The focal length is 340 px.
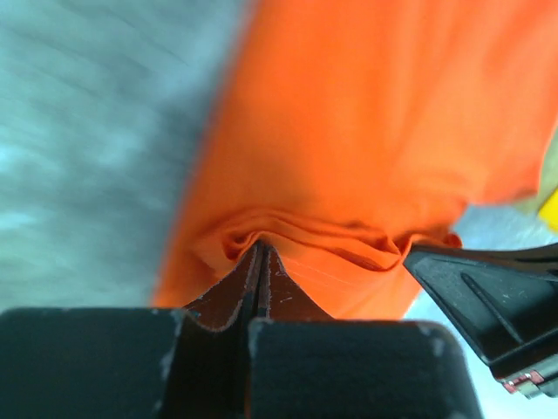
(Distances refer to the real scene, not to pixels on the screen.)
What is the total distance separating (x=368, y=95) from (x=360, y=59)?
16mm

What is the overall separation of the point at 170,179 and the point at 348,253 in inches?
3.98

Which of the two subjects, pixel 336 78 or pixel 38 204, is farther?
pixel 336 78

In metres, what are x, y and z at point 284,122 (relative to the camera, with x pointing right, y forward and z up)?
(0.003, 0.126, 0.033)

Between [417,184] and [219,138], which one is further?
[417,184]

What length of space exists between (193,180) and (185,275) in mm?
45

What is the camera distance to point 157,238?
0.130 m

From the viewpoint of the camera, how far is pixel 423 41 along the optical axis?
135 millimetres

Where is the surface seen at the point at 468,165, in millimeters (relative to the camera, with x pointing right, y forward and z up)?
(112, 199, 27)

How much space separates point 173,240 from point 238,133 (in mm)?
49

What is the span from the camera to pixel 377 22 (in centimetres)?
12.0

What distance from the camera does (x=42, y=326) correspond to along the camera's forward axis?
0.033 m

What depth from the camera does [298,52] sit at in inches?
4.46

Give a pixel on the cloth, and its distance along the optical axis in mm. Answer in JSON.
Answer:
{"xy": [366, 131], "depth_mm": 148}

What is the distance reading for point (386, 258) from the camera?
0.195 m

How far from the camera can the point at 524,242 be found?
1.465 ft

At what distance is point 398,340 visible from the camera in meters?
0.032

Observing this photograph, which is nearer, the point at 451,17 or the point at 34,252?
the point at 34,252
